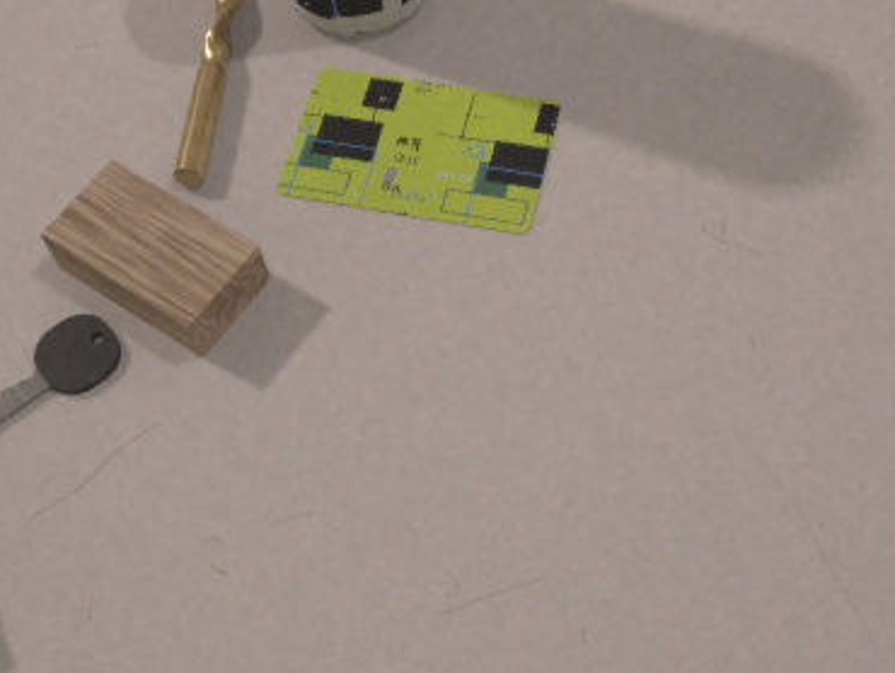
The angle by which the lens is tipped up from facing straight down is 29°.
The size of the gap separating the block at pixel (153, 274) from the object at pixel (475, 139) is 2.7 centimetres.
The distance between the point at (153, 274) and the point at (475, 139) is 11.6 centimetres.
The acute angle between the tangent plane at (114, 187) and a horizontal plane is 0°.
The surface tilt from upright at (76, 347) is 90°.
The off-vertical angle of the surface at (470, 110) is 90°.
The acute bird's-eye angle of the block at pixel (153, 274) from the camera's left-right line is 35°.
